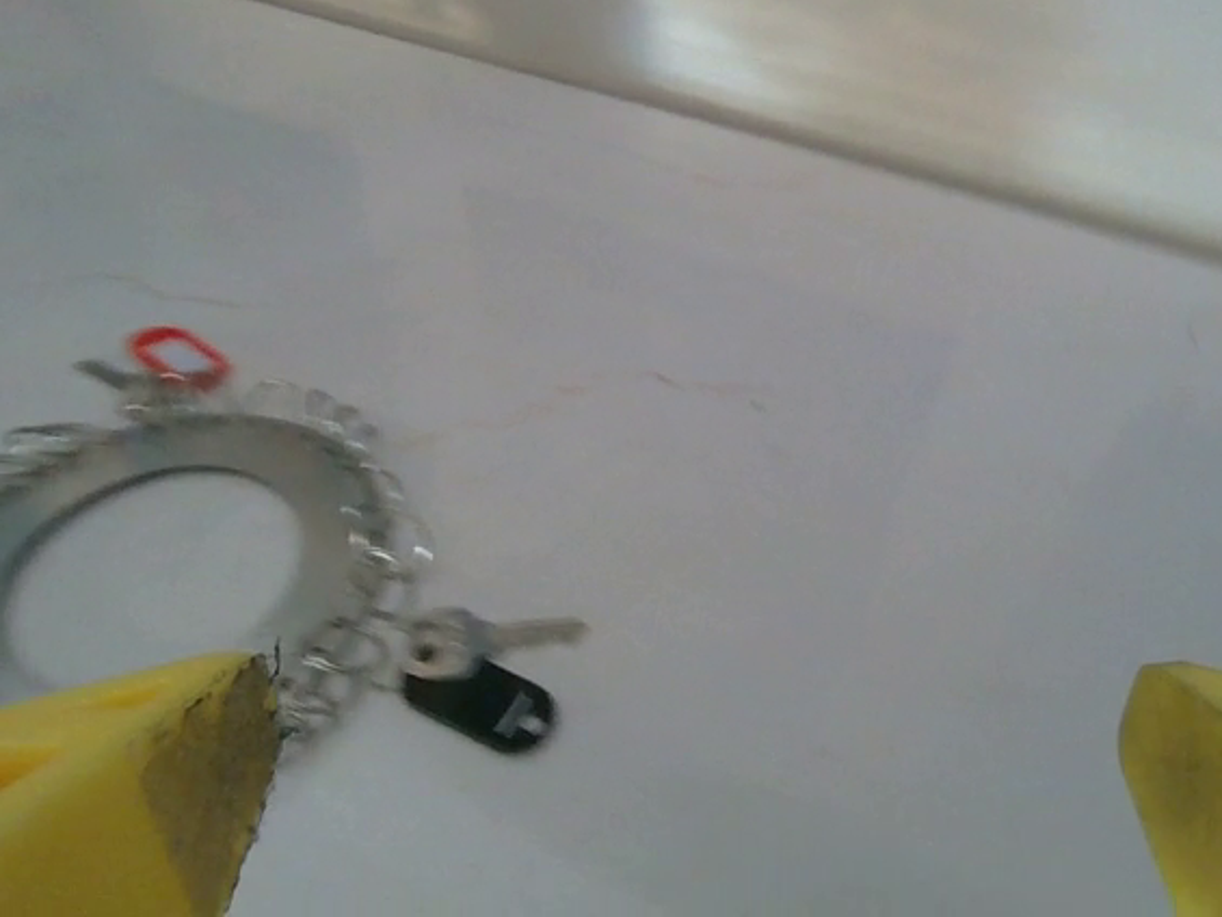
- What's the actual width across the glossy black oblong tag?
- 2.1 cm
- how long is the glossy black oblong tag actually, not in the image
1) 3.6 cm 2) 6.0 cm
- 1
